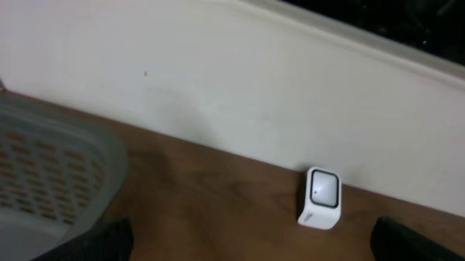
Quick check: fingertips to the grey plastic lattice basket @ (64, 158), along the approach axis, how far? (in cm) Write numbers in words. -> twenty centimetres
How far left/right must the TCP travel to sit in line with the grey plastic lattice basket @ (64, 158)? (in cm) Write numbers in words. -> twenty-three centimetres to the left
